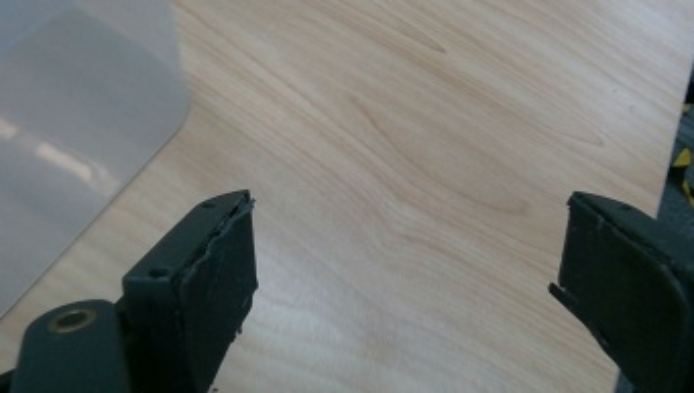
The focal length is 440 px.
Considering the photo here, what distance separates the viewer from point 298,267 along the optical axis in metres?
0.178

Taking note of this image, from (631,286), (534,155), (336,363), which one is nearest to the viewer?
(631,286)

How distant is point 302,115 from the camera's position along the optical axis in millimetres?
205

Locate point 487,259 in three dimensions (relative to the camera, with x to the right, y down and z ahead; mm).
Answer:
(62, 28, 192)

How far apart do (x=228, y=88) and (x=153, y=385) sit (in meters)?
0.156

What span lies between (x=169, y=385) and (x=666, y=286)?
0.080 metres

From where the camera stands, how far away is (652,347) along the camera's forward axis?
0.230 feet

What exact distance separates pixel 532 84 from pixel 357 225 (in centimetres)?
13.0

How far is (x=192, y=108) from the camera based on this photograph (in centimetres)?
19.7

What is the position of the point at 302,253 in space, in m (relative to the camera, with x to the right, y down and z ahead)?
(-0.018, 0.023, 0.180)

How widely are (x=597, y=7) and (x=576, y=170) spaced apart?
12.5 centimetres

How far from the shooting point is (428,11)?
24.3cm

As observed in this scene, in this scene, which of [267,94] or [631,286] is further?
[267,94]

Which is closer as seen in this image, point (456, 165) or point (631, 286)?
point (631, 286)

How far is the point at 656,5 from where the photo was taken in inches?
11.01

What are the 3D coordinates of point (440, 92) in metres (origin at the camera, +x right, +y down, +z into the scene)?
(0.048, -0.053, 0.223)

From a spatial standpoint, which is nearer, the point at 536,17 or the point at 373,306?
the point at 373,306

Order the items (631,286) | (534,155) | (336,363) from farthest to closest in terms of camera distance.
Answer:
(534,155)
(336,363)
(631,286)

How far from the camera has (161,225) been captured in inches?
6.91

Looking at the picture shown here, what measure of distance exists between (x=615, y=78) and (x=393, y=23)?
5.29 inches

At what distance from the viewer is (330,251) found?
0.598 ft

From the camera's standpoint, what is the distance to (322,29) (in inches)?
8.90

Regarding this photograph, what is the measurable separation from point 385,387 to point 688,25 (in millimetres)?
304
